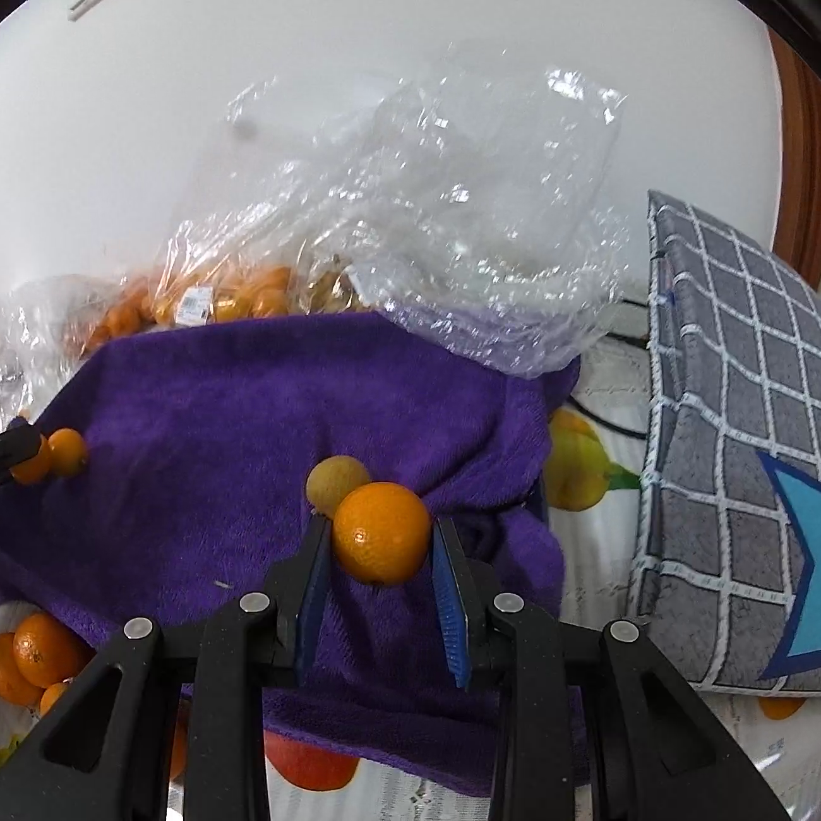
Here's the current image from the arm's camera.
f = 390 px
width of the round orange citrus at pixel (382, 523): 2.9 cm.
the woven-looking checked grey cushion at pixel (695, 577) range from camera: 9.9 cm.
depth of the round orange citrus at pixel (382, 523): 11.0 cm.
